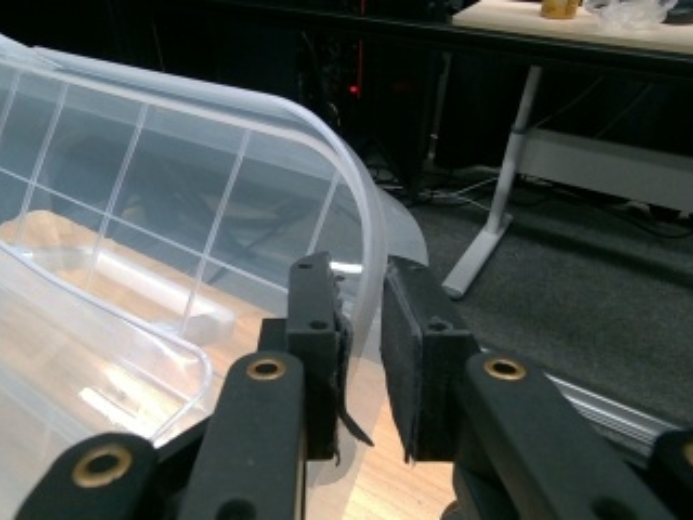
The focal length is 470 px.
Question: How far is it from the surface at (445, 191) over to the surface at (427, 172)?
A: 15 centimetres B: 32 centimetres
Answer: A: 15 centimetres

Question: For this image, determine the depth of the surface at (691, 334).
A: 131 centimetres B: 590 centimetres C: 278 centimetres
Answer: A: 131 centimetres

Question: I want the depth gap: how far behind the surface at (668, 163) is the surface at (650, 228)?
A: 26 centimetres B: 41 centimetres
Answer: B: 41 centimetres

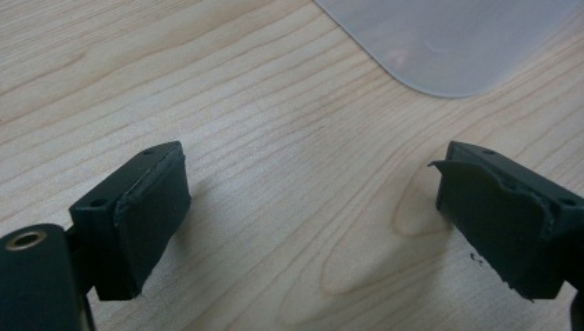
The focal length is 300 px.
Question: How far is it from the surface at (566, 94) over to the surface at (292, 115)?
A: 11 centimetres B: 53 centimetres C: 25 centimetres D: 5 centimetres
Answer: A: 11 centimetres

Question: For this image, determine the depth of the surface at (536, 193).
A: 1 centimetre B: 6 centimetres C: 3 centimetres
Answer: B: 6 centimetres

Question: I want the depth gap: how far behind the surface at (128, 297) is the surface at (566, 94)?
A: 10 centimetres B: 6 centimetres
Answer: B: 6 centimetres

